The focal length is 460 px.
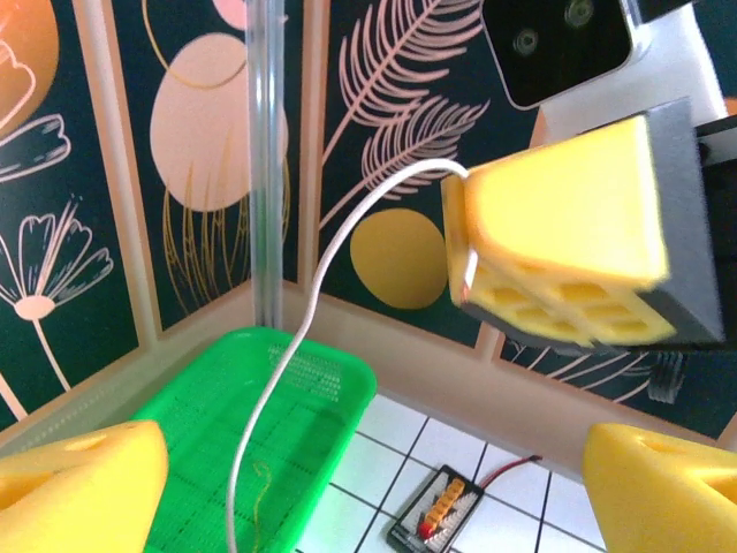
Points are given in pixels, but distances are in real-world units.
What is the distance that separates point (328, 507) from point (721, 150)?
23.77 inches

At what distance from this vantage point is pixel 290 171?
2.534ft

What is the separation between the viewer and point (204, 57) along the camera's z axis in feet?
1.992

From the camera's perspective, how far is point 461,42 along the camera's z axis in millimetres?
568

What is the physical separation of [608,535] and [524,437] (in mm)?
727

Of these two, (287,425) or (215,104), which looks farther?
(287,425)

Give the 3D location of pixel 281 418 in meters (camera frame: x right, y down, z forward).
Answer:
(-0.134, 0.220, 0.718)

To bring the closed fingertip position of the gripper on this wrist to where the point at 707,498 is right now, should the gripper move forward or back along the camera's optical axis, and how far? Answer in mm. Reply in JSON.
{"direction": "back", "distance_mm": 31}

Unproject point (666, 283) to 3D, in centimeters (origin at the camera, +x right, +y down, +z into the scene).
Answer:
(5.6, 0.1, 8.5)

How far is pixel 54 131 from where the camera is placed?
18.58 inches

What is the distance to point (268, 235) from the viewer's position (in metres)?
0.827

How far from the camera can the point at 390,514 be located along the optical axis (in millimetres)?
603

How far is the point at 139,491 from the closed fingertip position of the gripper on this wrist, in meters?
0.045

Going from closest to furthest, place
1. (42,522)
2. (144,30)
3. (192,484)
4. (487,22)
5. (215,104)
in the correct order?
(42,522) < (487,22) < (144,30) < (192,484) < (215,104)

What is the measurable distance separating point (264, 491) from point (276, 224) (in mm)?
439

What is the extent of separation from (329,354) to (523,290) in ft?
2.101

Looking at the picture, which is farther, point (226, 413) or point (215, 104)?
point (226, 413)

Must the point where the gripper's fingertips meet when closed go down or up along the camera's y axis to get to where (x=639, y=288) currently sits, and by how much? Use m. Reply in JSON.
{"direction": "up", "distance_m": 0.032}

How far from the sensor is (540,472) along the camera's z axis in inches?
26.89

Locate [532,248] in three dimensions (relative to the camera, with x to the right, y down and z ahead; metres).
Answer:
(0.031, -0.006, 0.086)

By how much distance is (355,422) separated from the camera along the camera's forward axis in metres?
0.613

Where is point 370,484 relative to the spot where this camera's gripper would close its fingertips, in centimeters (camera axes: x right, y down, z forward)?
(0.4, 25.5, 54.5)

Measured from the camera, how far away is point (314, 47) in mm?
658

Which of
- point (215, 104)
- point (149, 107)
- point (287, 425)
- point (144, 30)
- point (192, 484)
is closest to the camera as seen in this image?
point (144, 30)

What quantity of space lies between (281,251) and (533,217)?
2.610ft

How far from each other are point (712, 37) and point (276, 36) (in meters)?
0.538

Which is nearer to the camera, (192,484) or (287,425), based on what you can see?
(192,484)
